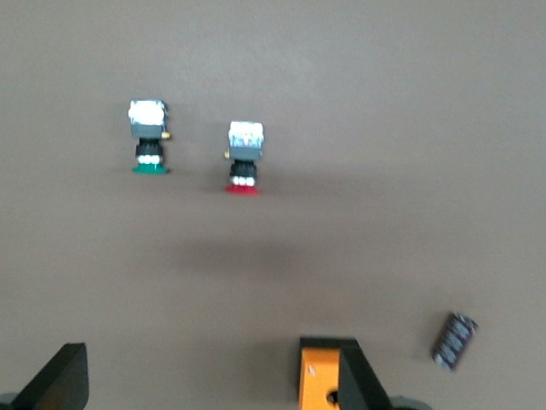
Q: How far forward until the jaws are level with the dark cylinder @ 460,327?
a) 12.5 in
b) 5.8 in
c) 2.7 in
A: a)
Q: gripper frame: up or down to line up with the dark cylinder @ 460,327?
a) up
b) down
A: b)
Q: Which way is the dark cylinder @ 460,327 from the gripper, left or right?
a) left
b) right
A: b)
